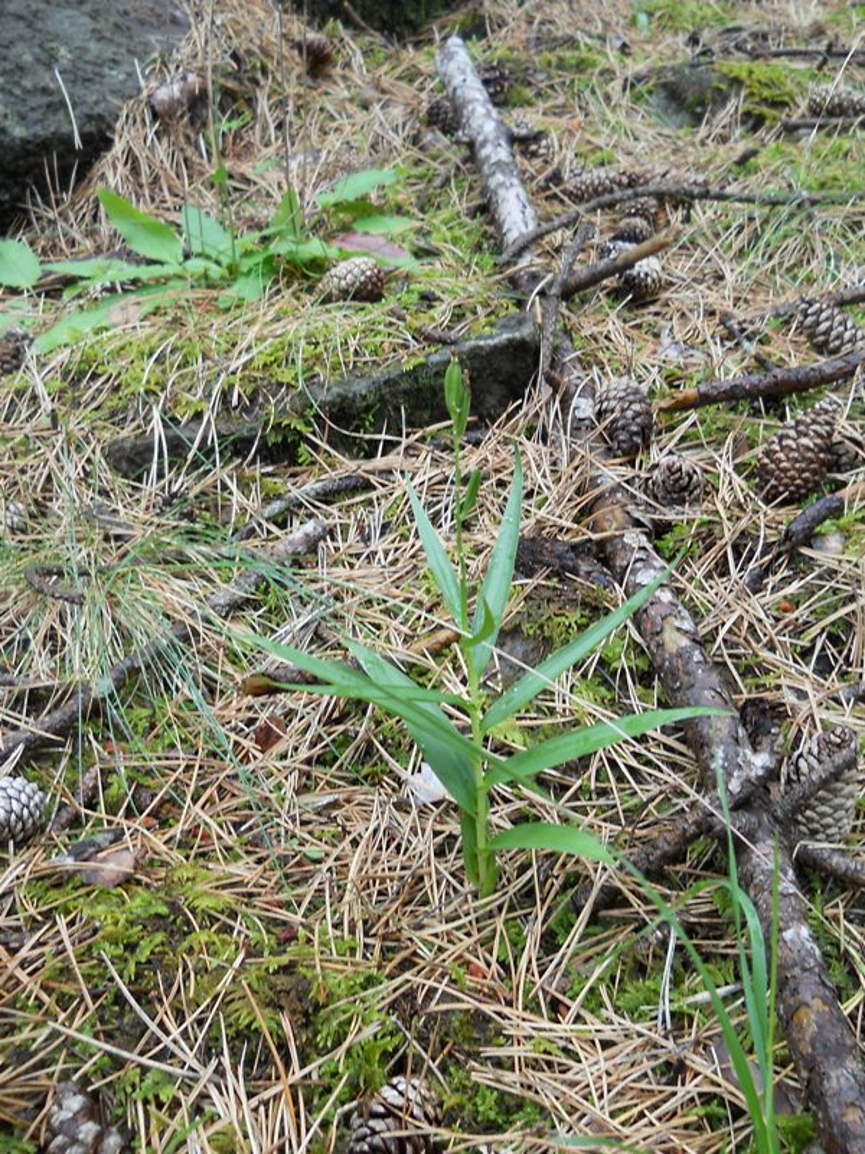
Operator: Is the camera closer to the pine cone at (797, 455) than to the green seedling plant at (475, 642)?
Robot: no
Operator: Range to the lanceolate green leaf at (587, 743), in millimetres?
Robot: 552 mm
Operator: Tell me the distance from the viewpoint to the flat stone slab at (352, 404). Answer in millimetres.
Robot: 815 mm
